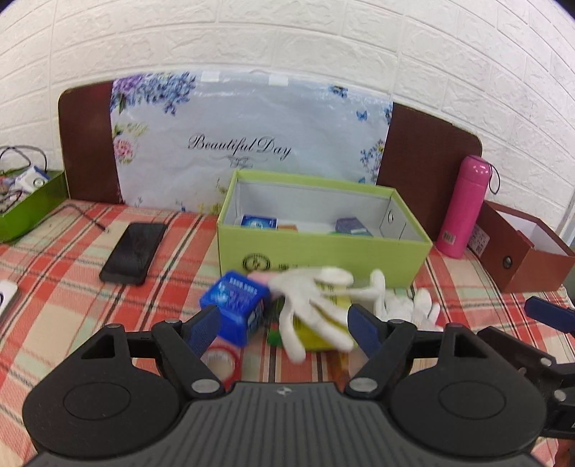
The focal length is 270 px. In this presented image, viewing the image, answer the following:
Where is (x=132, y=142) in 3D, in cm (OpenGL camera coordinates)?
(-27.1, 18.1, -39.7)

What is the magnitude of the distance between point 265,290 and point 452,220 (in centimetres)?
37.9

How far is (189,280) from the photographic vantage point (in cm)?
33.5

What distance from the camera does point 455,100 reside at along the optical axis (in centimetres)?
36.0

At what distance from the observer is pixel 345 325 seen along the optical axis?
0.231m

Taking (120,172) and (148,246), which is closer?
(148,246)

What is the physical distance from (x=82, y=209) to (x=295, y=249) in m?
0.455

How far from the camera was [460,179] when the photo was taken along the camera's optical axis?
393 millimetres

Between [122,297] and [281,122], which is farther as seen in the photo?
[281,122]

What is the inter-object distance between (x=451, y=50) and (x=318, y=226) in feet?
1.372

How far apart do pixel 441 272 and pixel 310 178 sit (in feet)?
0.914

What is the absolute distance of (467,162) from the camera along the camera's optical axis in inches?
14.75

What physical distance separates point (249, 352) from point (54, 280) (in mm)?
308

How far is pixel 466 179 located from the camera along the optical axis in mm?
382

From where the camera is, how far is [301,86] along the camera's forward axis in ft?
1.163

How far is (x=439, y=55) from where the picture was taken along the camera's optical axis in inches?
12.45

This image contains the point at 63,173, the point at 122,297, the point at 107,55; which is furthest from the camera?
the point at 63,173

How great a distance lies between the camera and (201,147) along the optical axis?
412 millimetres

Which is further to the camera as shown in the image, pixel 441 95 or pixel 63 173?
pixel 63 173

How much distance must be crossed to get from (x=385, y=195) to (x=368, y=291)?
0.819 feet

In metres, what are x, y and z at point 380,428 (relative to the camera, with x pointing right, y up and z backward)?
(0.020, -0.039, -0.044)

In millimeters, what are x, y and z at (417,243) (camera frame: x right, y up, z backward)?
(171, 0, -313)

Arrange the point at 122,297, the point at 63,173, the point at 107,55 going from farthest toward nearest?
the point at 63,173 > the point at 107,55 > the point at 122,297
